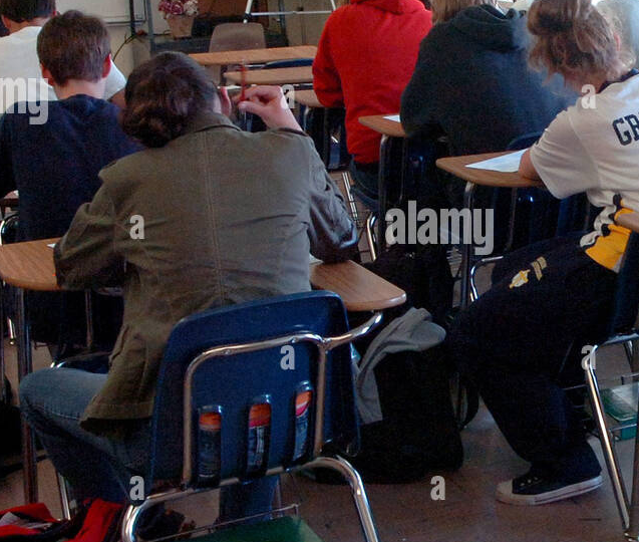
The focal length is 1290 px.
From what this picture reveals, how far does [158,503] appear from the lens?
268cm

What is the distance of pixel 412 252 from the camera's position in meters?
4.26

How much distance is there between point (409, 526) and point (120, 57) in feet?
19.8

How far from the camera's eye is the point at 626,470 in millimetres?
3228

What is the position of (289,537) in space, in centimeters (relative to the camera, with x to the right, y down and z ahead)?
(-6, 51, 250)

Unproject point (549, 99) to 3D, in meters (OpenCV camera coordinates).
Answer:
(0.71, -0.53, 3.98)

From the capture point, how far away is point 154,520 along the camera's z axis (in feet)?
9.30

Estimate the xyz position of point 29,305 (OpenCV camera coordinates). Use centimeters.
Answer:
(-70, 8, 320)

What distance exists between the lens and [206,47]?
817 cm

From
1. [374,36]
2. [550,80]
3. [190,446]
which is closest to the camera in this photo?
[190,446]

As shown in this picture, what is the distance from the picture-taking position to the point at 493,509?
10.1ft

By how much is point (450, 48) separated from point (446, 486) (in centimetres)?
141

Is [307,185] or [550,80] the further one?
[550,80]

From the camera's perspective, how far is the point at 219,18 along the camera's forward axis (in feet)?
27.0

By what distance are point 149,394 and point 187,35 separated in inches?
247

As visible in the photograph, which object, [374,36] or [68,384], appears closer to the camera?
[68,384]

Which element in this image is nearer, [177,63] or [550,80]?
[177,63]

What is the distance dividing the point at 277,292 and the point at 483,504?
104 cm

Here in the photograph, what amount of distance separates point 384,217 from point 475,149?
597mm

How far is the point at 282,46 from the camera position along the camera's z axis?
8013mm

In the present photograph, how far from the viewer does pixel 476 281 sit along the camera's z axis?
4895mm

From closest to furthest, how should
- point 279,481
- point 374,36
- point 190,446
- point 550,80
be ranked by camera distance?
1. point 190,446
2. point 279,481
3. point 550,80
4. point 374,36

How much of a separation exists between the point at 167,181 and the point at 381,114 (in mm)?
2427
